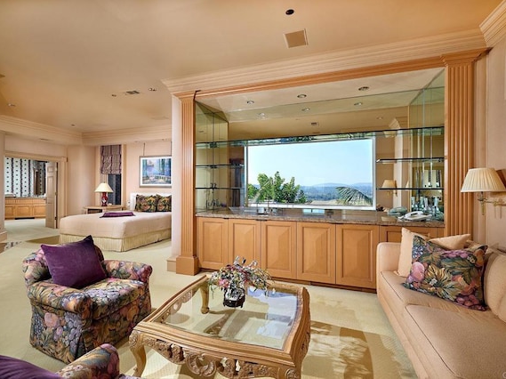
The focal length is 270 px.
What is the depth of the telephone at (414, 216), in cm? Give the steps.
Opposite edges: (401, 216), (431, 216)
True size across the view ≈ 36.1 cm
Size in the image = 431 - 401 = 30 px
Distance = focal length · true size / size in the image = 270 · 36.1 / 30 = 324.9 cm
